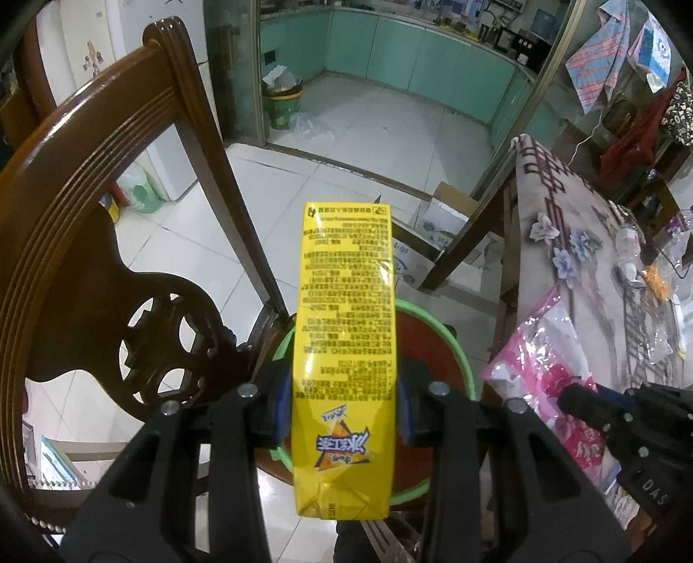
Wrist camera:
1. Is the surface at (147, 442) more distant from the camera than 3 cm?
Yes
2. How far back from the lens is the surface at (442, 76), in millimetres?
Maybe 1754 mm.
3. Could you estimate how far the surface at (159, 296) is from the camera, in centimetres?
20.3 cm, roughly.
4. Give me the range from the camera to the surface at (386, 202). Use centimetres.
It's about 130.0 cm away.
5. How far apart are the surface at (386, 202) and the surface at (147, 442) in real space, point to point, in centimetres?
I'd say 133.9 cm.
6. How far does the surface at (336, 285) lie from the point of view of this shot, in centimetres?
Maybe 9.6 cm.
